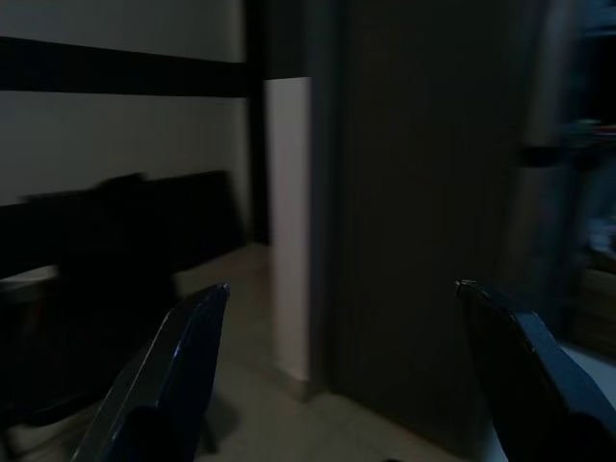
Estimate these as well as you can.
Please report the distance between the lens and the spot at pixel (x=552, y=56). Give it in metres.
0.808 metres
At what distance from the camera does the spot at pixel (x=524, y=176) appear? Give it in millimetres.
846 millimetres
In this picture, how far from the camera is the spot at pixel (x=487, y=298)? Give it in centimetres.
9.4 centimetres
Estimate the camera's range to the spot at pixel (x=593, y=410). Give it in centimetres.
6.3 centimetres
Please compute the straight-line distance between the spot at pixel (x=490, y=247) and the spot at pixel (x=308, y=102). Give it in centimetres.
56.5 centimetres
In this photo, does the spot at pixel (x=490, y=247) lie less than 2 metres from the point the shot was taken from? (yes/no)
yes
